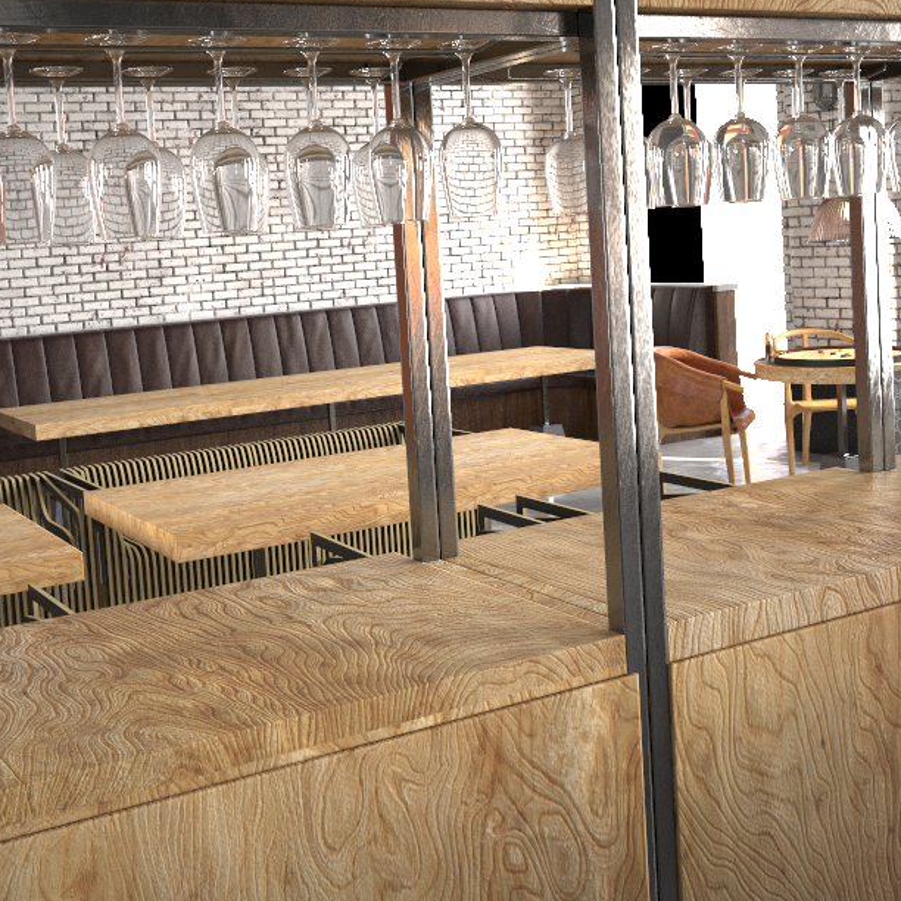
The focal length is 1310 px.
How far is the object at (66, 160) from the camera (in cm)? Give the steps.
Endpoints: (57, 64), (77, 245)
Actual span ~ 28.1 cm
Span in pixels = sqrt((77 - 57)**2 + (245 - 64)**2) = 182 px
Distance from the camera = focal length * actual span / span in pixels = 1310 * 28.1 / 182 = 202.3 cm
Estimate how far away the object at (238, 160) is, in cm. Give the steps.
Endpoints: (225, 68), (245, 234)
Actual span ~ 27.6 cm
Span in pixels = sqrt((245 - 225)**2 + (234 - 68)**2) = 167 px
Distance from the camera = focal length * actual span / span in pixels = 1310 * 27.6 / 167 = 216.5 cm
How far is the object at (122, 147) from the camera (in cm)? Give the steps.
Endpoints: (108, 33), (133, 239)
Actual span ~ 28.1 cm
Span in pixels = sqrt((133 - 108)**2 + (239 - 33)**2) = 208 px
Distance from the camera = focal length * actual span / span in pixels = 1310 * 28.1 / 208 = 177.0 cm
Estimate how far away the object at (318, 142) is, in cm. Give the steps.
Endpoints: (316, 36), (319, 230)
Actual span ~ 28.2 cm
Span in pixels = sqrt((319 - 316)**2 + (230 - 36)**2) = 194 px
Distance from the camera = focal length * actual span / span in pixels = 1310 * 28.2 / 194 = 190.4 cm
